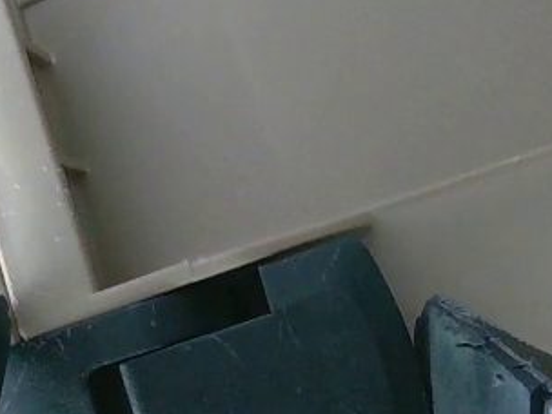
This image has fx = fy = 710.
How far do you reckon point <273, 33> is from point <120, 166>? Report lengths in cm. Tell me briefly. The estimated distance from point <120, 166> to point <273, 33> is 4.8 cm.
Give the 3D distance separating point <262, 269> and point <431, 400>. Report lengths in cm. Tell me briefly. Straight-line distance, point <262, 269> to point <431, 400>: 4.2 cm.
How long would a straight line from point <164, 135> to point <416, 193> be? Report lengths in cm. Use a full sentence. Taking depth into account, point <164, 135> and point <416, 193> are 6.0 cm apart.
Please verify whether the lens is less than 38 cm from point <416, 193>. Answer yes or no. yes
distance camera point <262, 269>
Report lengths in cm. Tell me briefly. The image puts point <262, 269> at a depth of 14.0 cm.
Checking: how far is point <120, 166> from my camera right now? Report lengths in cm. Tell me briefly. Point <120, 166> appears at a camera distance of 16.9 cm.
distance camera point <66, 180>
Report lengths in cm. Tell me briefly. Point <66, 180> sits 15.1 cm from the camera.
